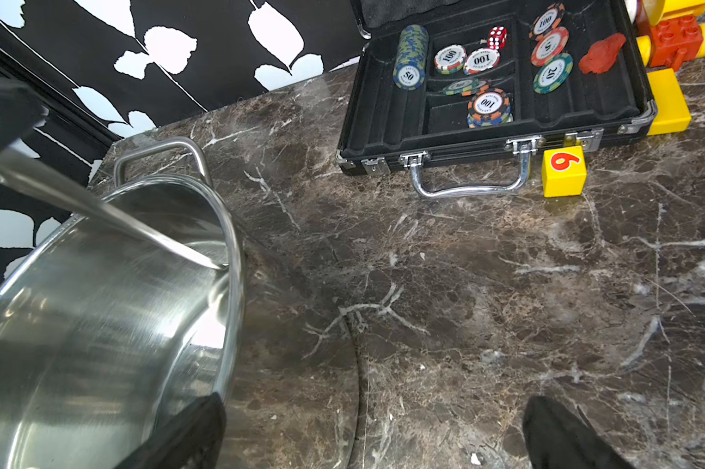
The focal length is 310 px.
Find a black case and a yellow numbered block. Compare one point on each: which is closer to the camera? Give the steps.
Black case: at (403, 128), depth ≈ 35.2 cm
Yellow numbered block: at (563, 172), depth ≈ 24.9 cm
Depths: 24.9 < 35.2
Answer: yellow numbered block
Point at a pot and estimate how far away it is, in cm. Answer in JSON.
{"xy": [113, 332], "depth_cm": 28.3}
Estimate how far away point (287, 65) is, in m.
0.540
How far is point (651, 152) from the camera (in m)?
0.258
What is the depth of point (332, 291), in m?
0.313
